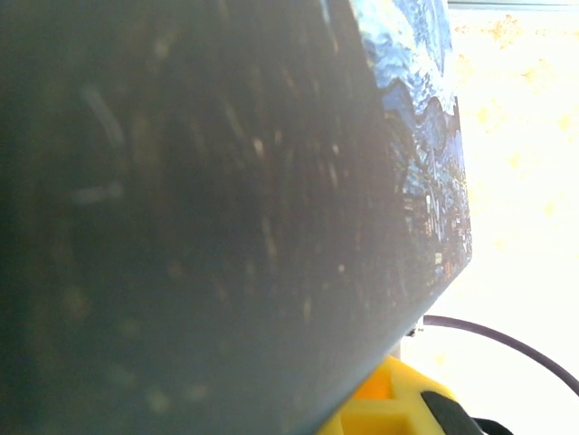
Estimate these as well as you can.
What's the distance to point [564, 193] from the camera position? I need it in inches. In this image, the depth of point [564, 193] is roughly 22.6 inches.
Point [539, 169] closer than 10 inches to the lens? No
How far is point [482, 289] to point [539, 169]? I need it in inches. Point [482, 289] and point [539, 169] sit about 8.6 inches from each other.
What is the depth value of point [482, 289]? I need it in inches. The estimated depth of point [482, 289] from the camera is 23.6 inches.
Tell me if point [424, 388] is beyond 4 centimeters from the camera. Yes
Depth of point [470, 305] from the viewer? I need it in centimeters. Looking through the camera, point [470, 305] is about 60.2 centimeters away.
